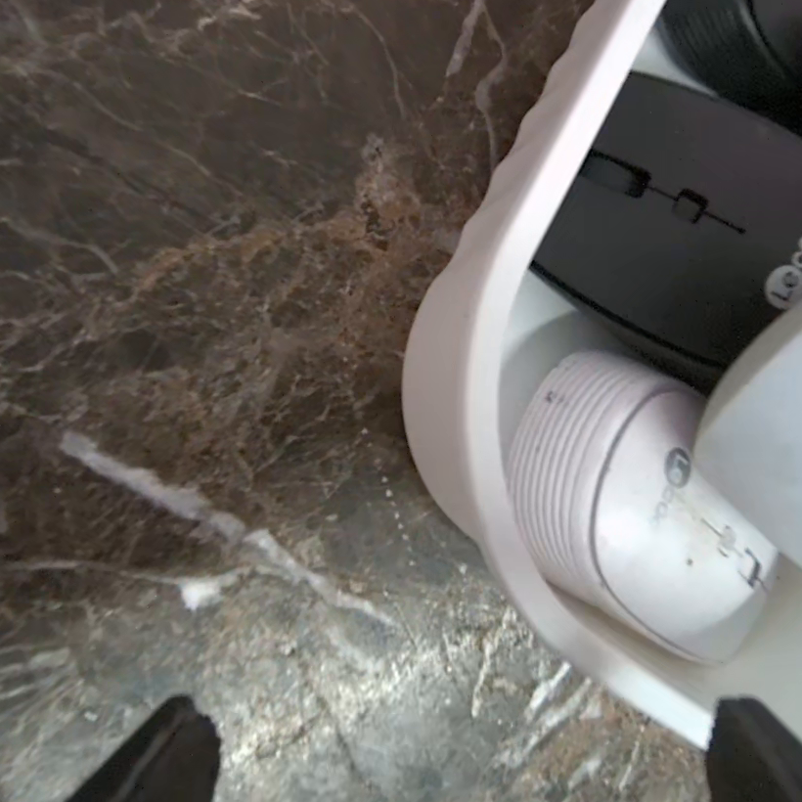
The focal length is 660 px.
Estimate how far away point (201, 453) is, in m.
0.14
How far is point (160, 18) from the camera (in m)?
0.14
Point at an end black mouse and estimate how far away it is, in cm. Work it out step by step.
Pixel: (714, 216)
Edges: (647, 357), (777, 123)
Span in the image = √((777 - 647)² + (357 - 123)²) = 268 px
True span ≈ 6.2 cm
Distance from the camera = focal length · true span / span in the image = 660 · 6.2 / 268 = 15.3 cm
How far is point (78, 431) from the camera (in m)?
0.13
